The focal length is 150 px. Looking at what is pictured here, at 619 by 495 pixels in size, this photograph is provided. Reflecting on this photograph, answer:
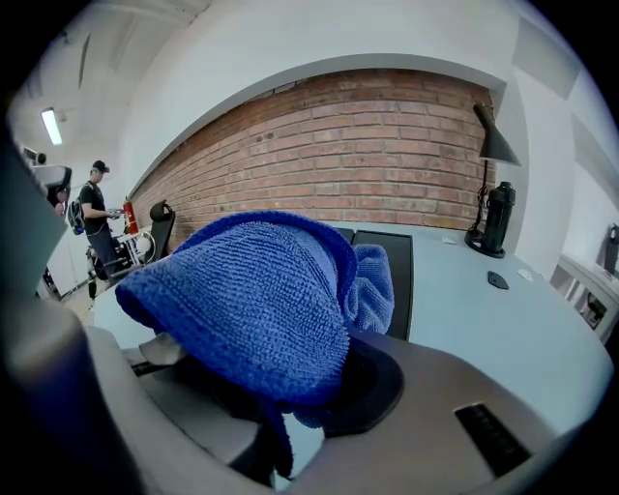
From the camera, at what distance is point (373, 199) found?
56.7 centimetres

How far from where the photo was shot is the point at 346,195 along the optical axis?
0.60 m

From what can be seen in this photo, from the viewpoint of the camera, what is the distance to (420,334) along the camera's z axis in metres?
0.14

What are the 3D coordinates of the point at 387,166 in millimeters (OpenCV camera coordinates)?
(310, -320, 498)

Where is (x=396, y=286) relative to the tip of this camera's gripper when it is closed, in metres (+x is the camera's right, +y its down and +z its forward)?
(0.086, -0.017, 0.014)

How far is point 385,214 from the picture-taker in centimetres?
57.1

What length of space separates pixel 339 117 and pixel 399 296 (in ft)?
2.26

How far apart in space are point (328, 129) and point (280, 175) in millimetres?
306

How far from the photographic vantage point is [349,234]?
0.18 meters

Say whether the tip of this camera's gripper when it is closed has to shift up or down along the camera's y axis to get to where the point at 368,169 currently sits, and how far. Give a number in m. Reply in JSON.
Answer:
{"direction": "up", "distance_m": 0.368}

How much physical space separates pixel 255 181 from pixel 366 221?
1.994ft

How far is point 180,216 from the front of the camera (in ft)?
3.82

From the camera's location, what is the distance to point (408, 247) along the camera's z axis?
0.15m

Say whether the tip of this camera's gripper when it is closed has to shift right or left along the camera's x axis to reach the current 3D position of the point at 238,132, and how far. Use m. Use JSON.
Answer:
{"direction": "left", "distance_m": 0.395}

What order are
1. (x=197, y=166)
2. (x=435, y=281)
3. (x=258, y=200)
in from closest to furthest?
(x=435, y=281) → (x=258, y=200) → (x=197, y=166)

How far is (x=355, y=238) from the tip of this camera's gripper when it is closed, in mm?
111

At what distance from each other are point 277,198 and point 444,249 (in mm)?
727

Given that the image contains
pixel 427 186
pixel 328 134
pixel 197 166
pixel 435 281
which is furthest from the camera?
pixel 197 166

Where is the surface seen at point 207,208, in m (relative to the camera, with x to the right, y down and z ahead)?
(-0.778, -0.296, 0.962)

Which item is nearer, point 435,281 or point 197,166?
point 435,281

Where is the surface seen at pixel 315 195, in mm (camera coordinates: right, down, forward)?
(29, -236, 650)

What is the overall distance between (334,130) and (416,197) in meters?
0.44

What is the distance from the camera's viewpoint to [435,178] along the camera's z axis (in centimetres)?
44.1

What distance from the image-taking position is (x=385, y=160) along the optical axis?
0.49 metres

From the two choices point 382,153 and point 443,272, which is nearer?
point 443,272

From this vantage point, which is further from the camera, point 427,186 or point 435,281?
point 427,186

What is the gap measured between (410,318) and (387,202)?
0.57m
